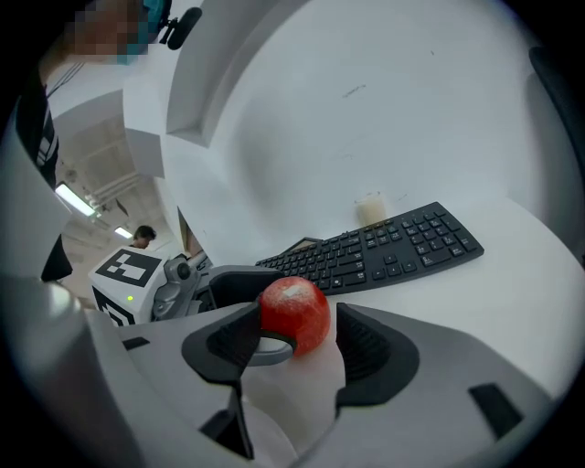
Operator: Where in the image do you see the apple, and how far from the camera (in centimeters)?
Robot: (294, 316), 12.0 centimetres
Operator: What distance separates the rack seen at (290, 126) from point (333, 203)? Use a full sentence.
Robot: I'd need a view that shows the rack, and this one doesn't.
Operator: Guess how far point (264, 335) is from the lens. Use a full sentence.
Robot: Judging by eye, point (264, 335) is 11.1 centimetres from the camera.
